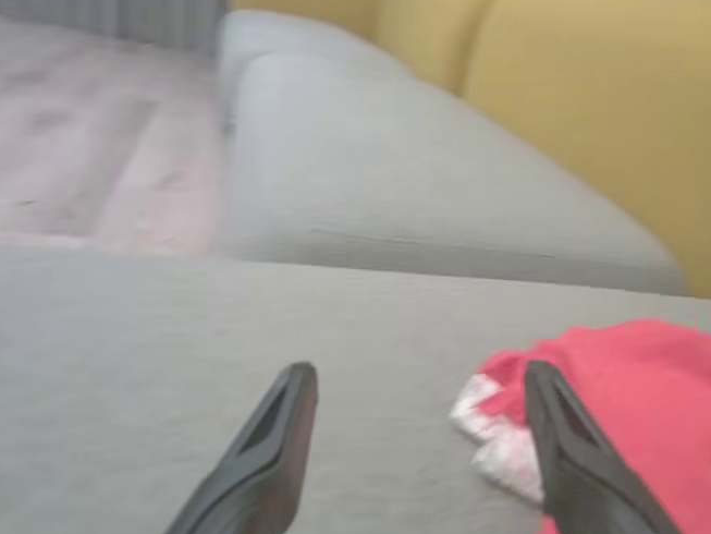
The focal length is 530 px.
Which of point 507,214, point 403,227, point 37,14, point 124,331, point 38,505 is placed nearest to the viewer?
point 38,505

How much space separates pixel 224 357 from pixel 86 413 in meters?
0.062

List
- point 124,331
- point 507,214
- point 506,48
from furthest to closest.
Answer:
point 506,48 > point 507,214 > point 124,331

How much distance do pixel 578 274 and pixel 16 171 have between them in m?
1.326

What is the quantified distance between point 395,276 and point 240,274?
0.103 metres

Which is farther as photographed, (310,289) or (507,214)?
(507,214)

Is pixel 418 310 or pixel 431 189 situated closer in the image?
pixel 418 310

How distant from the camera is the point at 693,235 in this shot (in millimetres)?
703

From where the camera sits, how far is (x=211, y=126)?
6.602 ft

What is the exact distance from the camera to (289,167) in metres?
0.653

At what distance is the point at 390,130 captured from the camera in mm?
817

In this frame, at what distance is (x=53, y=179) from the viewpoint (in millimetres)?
1365

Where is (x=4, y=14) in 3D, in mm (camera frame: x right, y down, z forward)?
(-1856, -1333, 3156)

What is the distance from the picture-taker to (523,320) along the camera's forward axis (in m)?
0.336

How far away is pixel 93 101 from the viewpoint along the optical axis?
78.81 inches

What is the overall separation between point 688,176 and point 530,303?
0.521 meters

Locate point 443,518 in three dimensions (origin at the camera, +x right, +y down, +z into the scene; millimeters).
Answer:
(32, 92, 183)

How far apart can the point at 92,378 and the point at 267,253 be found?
329 millimetres

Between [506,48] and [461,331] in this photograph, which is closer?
[461,331]

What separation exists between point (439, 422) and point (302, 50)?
1426 mm

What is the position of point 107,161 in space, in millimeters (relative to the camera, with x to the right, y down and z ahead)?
(-655, -274, 1534)

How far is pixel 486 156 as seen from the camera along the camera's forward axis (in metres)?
0.793

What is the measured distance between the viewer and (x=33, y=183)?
133.1cm
